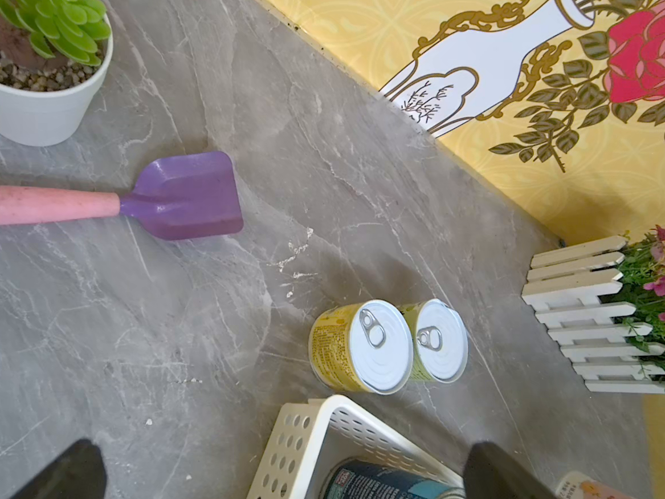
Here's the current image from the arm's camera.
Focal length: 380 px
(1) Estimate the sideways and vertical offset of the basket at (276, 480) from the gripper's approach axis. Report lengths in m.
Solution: Left 0.001 m, then down 0.184 m
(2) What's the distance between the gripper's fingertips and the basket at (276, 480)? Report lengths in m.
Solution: About 0.218 m
